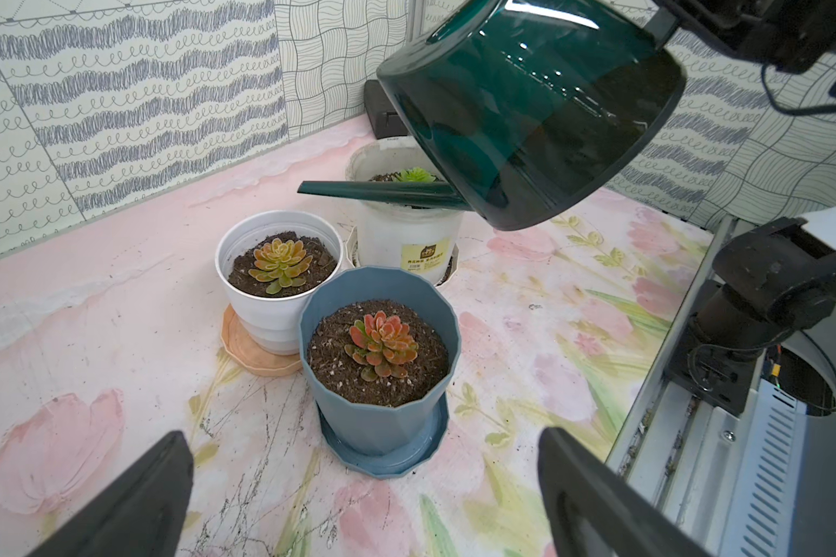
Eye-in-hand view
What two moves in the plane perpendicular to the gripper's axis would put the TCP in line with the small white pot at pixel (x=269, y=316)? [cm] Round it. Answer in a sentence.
Move the gripper 9 cm to the left and 13 cm down.
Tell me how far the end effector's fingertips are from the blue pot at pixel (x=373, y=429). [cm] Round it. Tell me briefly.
Estimated at 21 cm.
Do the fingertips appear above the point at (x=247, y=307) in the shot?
No.
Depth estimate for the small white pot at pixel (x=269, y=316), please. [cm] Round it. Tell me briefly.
I'd estimate 35 cm.
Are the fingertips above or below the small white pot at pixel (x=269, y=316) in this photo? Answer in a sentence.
In the photo, the fingertips are below the small white pot at pixel (x=269, y=316).
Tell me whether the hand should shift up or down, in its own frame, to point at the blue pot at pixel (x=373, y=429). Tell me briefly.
It's down.
